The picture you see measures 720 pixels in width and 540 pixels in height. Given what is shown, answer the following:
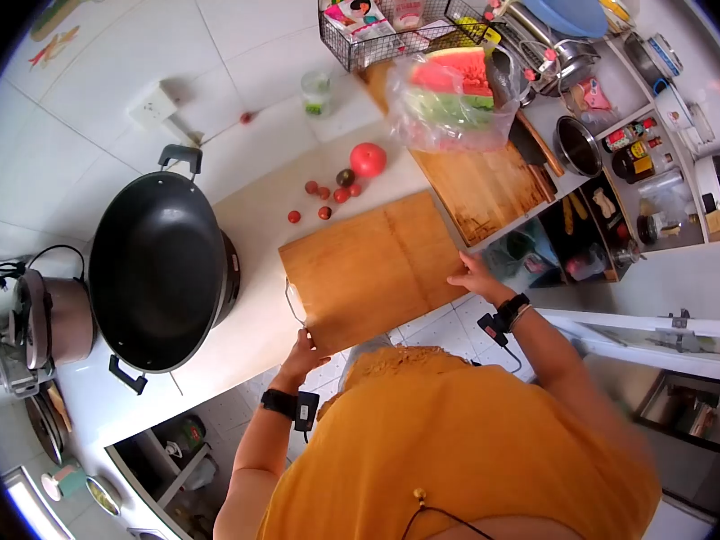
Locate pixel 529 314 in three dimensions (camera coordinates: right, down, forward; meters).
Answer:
(0.279, 0.072, 0.389)

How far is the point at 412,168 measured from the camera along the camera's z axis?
60.6 cm

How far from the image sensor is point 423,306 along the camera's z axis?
22.17 inches

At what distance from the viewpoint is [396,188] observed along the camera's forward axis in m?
0.593

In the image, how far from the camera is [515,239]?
1.113 metres

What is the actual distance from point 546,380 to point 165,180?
719mm

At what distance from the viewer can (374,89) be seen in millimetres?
621

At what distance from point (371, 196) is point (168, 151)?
43.1cm

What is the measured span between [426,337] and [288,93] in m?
1.184

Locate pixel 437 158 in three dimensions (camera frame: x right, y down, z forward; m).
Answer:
(0.181, -0.266, 0.599)

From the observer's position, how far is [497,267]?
117.7 centimetres

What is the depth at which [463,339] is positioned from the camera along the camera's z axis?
1.310m

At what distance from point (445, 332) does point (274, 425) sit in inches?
42.95

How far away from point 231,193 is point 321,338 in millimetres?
418

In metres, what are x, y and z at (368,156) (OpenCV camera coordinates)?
(0.016, -0.240, 0.549)

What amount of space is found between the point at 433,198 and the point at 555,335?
1.280ft

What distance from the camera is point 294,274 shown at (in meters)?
0.564

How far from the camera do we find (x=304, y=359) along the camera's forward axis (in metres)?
0.458
